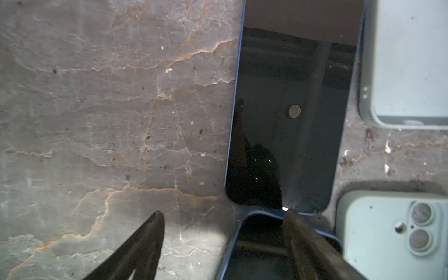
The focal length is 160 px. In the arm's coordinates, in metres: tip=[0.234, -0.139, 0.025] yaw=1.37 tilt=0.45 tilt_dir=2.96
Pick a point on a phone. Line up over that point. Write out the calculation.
Phone: pixel (299, 36)
Where the gripper would land: (222, 208)
Gap right in the image ≈ 0.048 m
Gap up in the image ≈ 0.108 m
Image right, in the arm's axes = (cos(yaw), sin(yaw)) = (cos(1.37), sin(1.37)) = (0.199, 0.980)
Image up, in the arm's axes = (-sin(yaw), cos(yaw)) = (-0.980, 0.199)
Move = gap right × image right + gap up × image up = 0.048 × (0.199, 0.980) + 0.108 × (-0.980, 0.199) = (-0.096, 0.069) m
New position = tip + move = (0.234, -0.139) + (-0.096, 0.069) = (0.138, -0.070) m
Length of the move = √((-0.096)² + 0.069²) = 0.118 m
Lined up to begin with (within 0.02 m)? 0.118 ≥ 0.02, so no
